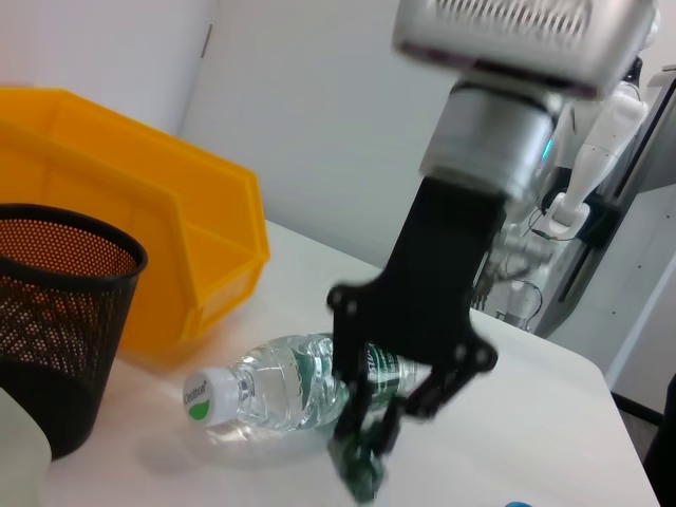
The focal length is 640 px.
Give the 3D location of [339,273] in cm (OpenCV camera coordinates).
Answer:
(1.0, 2.0, 75.1)

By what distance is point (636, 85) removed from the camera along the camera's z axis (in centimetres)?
195.2

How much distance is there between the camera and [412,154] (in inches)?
32.31

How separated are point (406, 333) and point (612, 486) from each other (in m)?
0.317

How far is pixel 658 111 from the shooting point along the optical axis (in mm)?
1956

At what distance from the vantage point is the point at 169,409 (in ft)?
1.302

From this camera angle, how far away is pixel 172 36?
2.399ft

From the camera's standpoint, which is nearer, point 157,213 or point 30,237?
point 30,237

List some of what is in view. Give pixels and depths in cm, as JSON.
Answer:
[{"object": "bottle", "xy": [286, 383], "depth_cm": 38.3}]

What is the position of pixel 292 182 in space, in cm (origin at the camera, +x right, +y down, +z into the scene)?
(-5.2, -9.9, 85.8)

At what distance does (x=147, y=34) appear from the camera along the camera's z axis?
2.209ft

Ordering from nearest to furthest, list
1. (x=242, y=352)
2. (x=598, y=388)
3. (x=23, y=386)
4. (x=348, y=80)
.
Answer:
1. (x=23, y=386)
2. (x=242, y=352)
3. (x=598, y=388)
4. (x=348, y=80)

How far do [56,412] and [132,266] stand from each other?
79 mm

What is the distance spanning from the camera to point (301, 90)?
0.823 meters

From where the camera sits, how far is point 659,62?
2.392 metres

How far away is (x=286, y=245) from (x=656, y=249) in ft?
5.147

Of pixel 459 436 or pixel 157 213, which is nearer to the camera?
pixel 157 213

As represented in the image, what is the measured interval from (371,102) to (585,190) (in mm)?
1219
